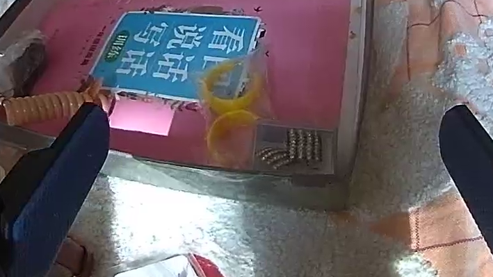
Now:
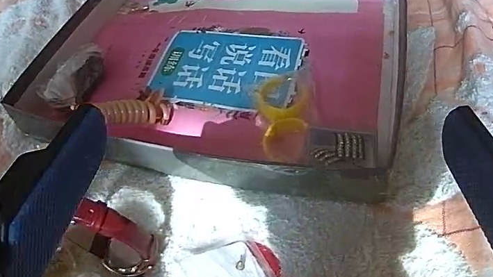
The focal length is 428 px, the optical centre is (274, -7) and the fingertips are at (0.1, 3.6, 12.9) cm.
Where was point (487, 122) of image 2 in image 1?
[477, 118]
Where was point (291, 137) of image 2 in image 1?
[238, 133]
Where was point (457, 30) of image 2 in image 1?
[433, 5]
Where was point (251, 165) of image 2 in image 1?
[187, 169]
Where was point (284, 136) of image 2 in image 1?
[231, 131]
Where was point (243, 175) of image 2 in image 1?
[185, 177]
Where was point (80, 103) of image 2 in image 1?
[22, 95]
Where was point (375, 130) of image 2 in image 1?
[336, 125]
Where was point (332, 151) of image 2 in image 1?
[282, 152]
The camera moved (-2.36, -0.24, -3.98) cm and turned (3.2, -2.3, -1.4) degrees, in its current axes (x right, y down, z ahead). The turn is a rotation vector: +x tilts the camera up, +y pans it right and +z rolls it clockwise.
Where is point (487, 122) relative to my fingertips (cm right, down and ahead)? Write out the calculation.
Same point in image 1: (477, 118)
Lens distortion: too large to triangulate
Estimated depth ≈ 24.5 cm
Right of the camera ≈ 13.9 cm
Down from the camera ≈ 8.4 cm
From the fingertips = (right, down, depth) − fingertips = (13.9, 8.4, 24.5) − (0.1, 3.6, 12.9) = (13.8, 4.8, 11.6) cm
Is that point where the fingertips would close? no
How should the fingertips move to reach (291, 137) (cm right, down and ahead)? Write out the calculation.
Same point in image 1: (238, 133)
Lens distortion: small
With the camera's turn undone = (238, 133) rotated by (-3.2, 2.3, 1.4) degrees = (251, 159)
Disparity in x = 251 − 291 = -40 px
Pixels from centre = 251 − 274 = -23 px
Depth = (focal length × move right − pixels from centre × move ahead) ÷ disparity = (428 × (-2.36) − (-23) × (-3.98)) ÷ (-40) = (-1010.08 − 91.54) ÷ (-40) = -1101.62 ÷ (-40) = 27.5 cm
Right of the camera ≈ 1.1 cm
Down from the camera ≈ 9.7 cm
From the fingertips = (right, down, depth) − fingertips = (1.1, 9.7, 27.5) − (0.1, 3.6, 12.9) = (1.0, 6.1, 14.6) cm
Is that point where the fingertips would close? no
